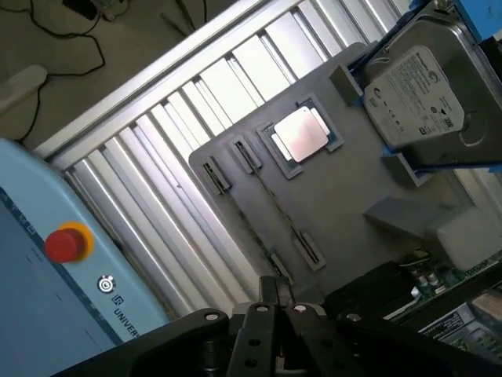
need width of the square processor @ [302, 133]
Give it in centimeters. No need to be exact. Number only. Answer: 5
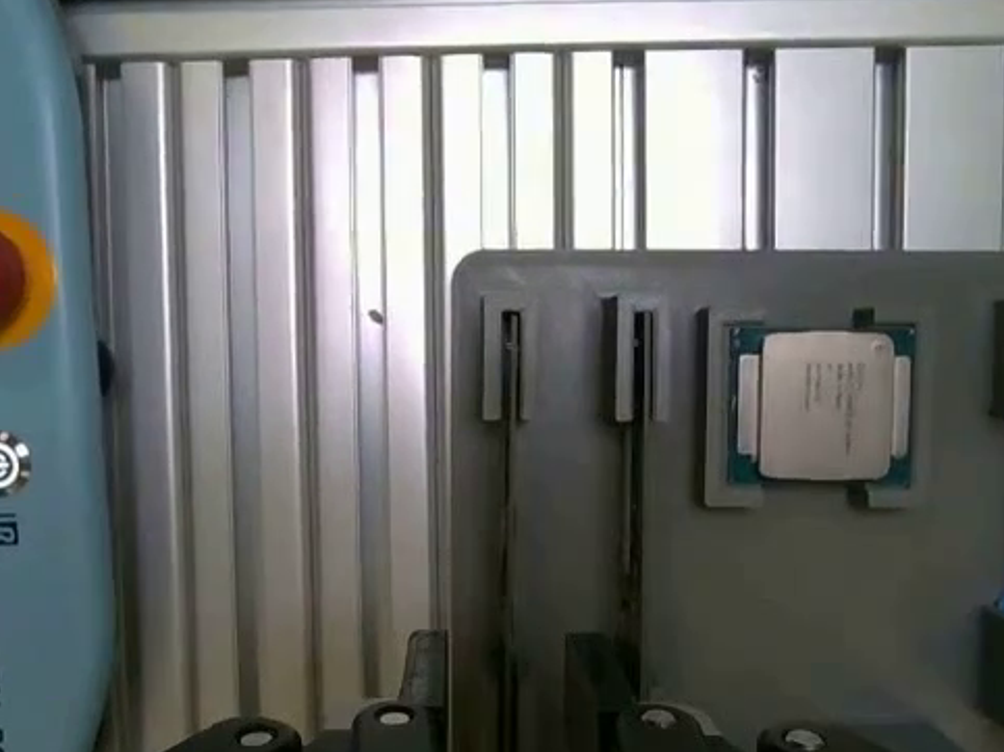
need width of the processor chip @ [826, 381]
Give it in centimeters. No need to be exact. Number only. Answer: 4
